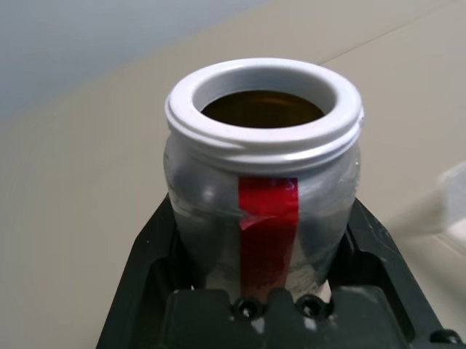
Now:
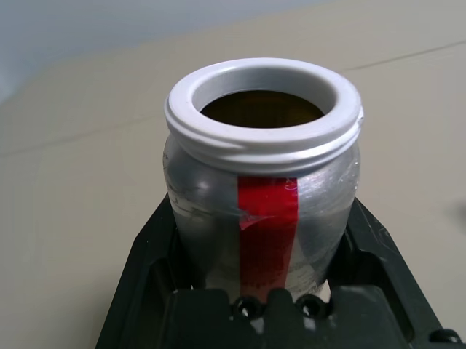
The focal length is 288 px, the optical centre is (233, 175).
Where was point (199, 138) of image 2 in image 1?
moved
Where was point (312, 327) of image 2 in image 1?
on the gripper
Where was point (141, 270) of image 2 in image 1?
on the gripper
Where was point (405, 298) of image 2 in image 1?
on the gripper
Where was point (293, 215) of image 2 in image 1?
on the gripper
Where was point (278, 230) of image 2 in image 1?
on the gripper
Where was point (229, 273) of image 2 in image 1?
on the gripper
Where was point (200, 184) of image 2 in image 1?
moved
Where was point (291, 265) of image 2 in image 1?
on the gripper
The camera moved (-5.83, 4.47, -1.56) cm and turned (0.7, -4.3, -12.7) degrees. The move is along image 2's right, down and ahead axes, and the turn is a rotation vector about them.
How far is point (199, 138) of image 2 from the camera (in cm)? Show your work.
In image 1: it moved, so can't triangulate
Estimated depth ≈ 6.0 cm
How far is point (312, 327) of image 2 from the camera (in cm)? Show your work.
In image 1: it moves with the camera, so can't triangulate
Estimated depth ≈ 5.6 cm
